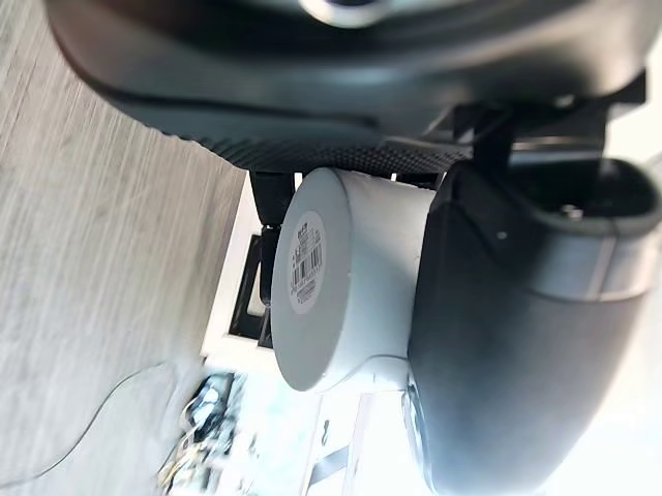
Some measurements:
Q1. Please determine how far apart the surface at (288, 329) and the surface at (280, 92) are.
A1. roughly 72 mm

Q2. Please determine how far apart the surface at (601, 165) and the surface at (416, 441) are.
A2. roughly 59 mm

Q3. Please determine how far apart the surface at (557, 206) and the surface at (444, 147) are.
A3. roughly 32 mm

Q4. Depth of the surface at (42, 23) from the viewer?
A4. roughly 621 mm

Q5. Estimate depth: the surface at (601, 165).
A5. roughly 46 mm

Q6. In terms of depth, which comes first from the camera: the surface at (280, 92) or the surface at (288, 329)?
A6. the surface at (280, 92)

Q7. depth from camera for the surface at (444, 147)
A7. roughly 69 mm

